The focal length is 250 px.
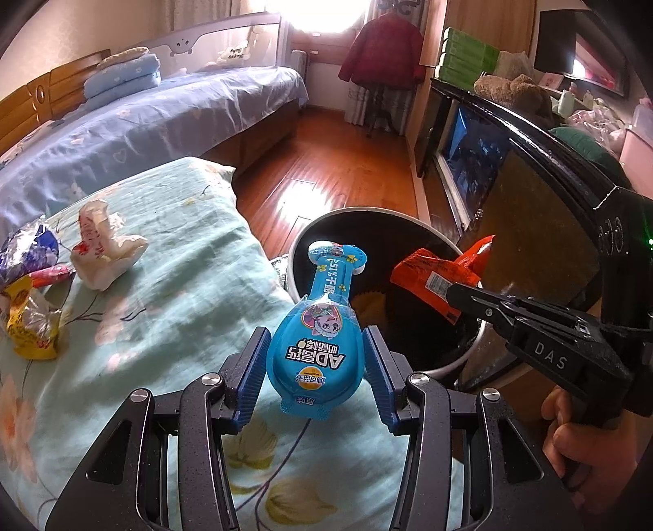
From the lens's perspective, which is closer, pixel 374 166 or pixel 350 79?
pixel 374 166

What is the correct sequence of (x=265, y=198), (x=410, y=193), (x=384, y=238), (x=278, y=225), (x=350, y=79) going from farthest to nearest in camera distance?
(x=350, y=79) > (x=410, y=193) > (x=265, y=198) > (x=278, y=225) > (x=384, y=238)

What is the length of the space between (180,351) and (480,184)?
714 mm

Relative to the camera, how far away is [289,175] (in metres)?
1.23

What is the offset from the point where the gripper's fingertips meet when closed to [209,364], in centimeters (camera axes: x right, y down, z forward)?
(-6.3, 2.3, 0.5)

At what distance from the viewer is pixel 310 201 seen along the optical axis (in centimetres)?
109.8

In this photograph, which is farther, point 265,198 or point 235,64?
point 235,64

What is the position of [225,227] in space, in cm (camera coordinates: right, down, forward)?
(-7.9, -3.6, 21.1)

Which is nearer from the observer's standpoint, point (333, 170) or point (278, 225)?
point (278, 225)

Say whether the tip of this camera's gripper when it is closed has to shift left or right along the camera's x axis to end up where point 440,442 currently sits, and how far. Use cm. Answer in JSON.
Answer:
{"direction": "right", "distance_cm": 3.3}

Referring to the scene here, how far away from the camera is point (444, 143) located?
873 mm

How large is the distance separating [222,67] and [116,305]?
196.8 centimetres

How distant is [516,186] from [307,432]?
0.48 m

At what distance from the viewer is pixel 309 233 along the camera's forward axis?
0.816 ft

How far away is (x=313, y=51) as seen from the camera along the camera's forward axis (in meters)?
1.73

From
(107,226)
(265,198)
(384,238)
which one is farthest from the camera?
(265,198)

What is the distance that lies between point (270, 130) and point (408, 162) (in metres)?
0.97

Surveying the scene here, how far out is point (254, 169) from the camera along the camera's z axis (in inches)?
48.80

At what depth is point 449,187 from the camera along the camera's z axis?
0.74 m

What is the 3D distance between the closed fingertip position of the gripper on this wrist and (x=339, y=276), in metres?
0.04

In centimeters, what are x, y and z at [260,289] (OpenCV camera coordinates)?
(-3.7, 1.4, 16.9)

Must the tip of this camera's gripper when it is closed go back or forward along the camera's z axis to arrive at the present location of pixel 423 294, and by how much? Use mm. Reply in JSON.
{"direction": "forward", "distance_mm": 50}

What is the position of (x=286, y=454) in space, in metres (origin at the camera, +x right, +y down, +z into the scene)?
(-0.014, 0.094, 0.103)

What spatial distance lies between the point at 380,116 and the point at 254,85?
146.5 centimetres

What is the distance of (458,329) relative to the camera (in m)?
0.23

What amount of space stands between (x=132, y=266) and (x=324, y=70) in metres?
2.53

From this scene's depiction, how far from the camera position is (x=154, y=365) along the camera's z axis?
0.13 m
